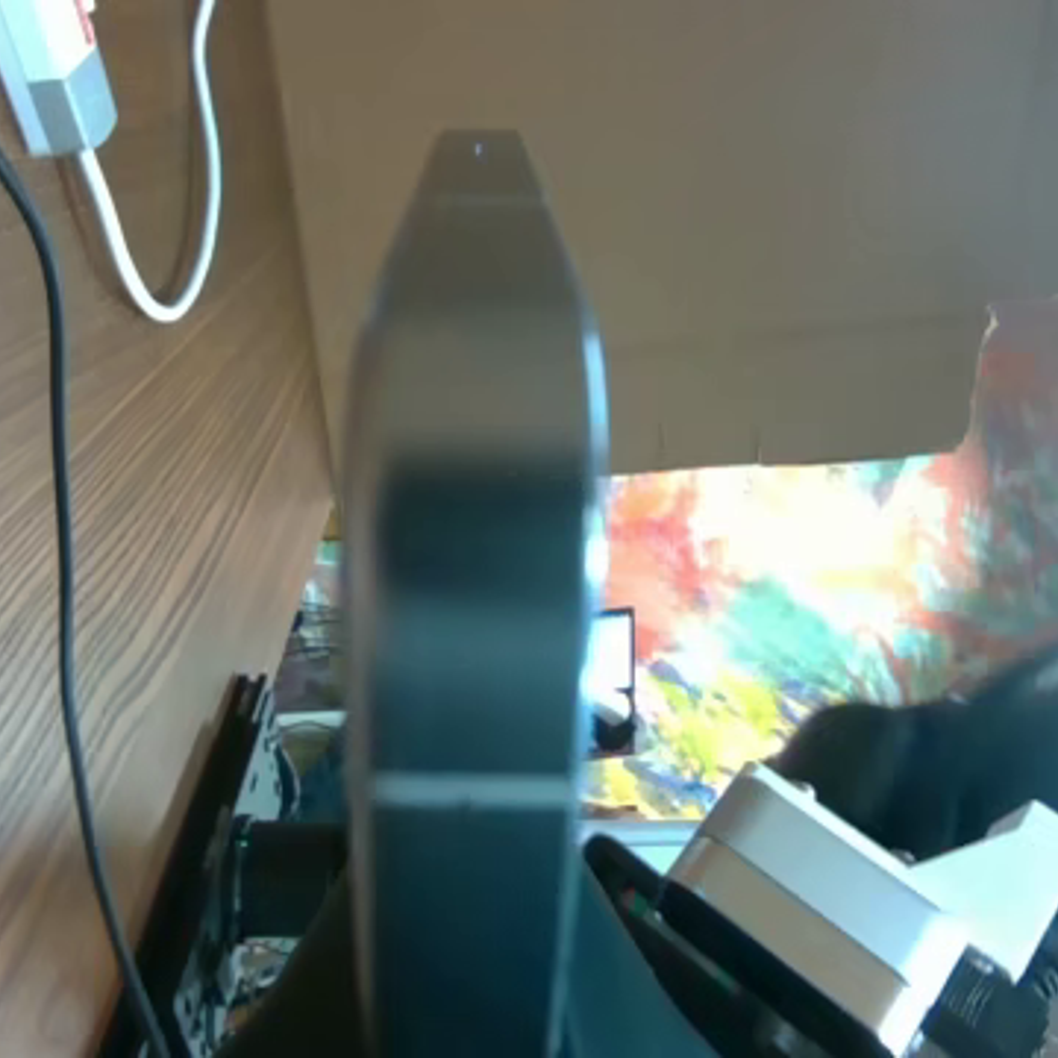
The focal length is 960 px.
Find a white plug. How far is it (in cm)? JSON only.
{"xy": [54, 104], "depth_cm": 37.0}
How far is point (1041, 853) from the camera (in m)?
0.16
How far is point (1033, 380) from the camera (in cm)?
243.6
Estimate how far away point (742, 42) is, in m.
0.79
